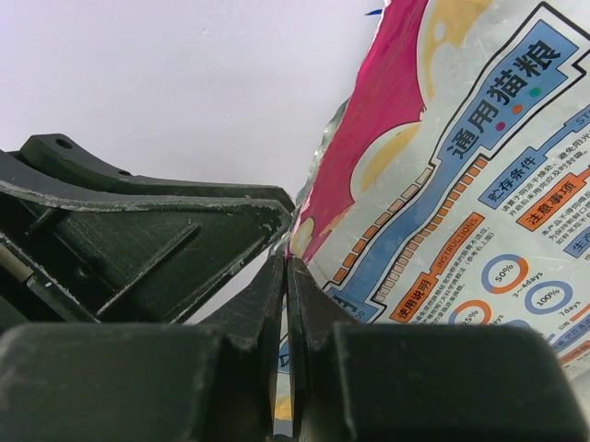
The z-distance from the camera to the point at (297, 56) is 554 millimetres.
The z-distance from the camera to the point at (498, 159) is 153 millimetres.
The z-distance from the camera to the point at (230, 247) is 138 millimetres.
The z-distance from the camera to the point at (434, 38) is 122 millimetres.
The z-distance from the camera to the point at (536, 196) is 162 millimetres.
